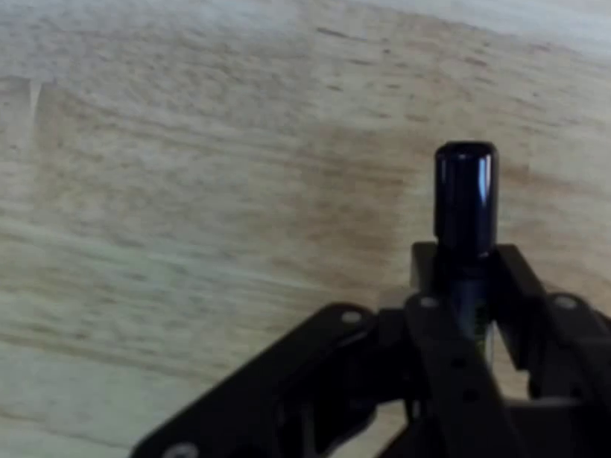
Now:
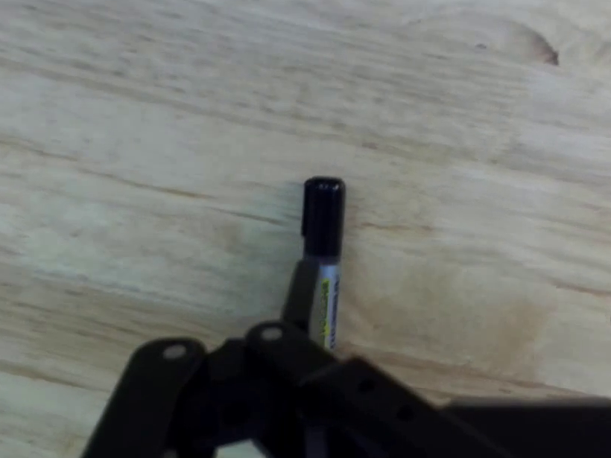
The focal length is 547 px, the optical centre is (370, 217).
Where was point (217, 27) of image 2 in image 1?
[188, 288]
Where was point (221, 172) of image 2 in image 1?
hidden
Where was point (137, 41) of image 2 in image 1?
[97, 303]
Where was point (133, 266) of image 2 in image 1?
out of view
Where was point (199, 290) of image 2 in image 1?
out of view
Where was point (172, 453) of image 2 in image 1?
on the gripper
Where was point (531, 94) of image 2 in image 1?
hidden
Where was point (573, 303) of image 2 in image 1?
out of view
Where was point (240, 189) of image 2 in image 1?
hidden
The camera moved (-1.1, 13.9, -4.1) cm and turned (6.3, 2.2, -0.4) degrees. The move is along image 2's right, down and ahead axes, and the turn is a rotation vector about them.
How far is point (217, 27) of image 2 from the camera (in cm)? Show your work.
Match in image 1: (188, 288)
Lens distortion: small
With the camera's turn undone = (188, 288) rotated by (-6.3, -2.2, 0.4) degrees = (160, 350)
Disparity in y = 350 - 27 = 323 px
Pixels from centre = 350 - 217 = 133 px
Depth = (focal length * move down - pixels from centre * move ahead) / disparity = (547 * 13.9 - 133 * (-4.1)) / 323 = (7603.3 - (-545.3)) / 323 = 8148.6 / 323 = 25.2 cm
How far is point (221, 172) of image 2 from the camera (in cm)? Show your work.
Match in image 1: hidden, so can't triangulate
Depth by eye: about 26.0 cm
